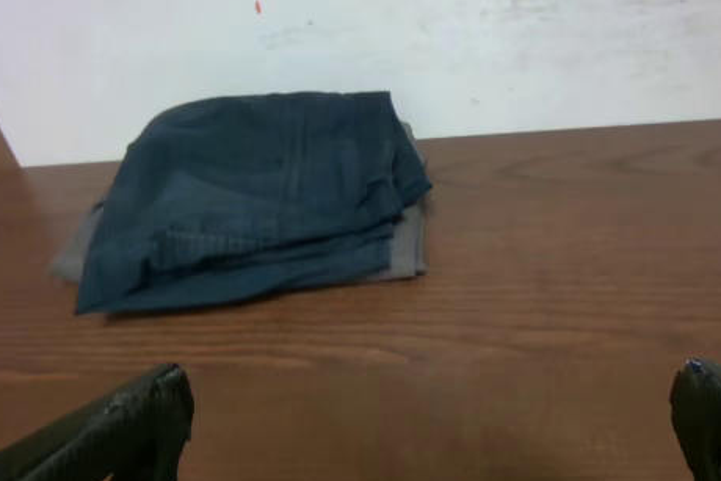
Q1. To end up at the grey garment near (406,267), should the cloth near (267,182) be nudged left or right?
A1. Right.

Q2. To get the cloth near (267,182) to the grey garment near (406,267), which way does it have to go in the frame: down or up?
A2. Down.

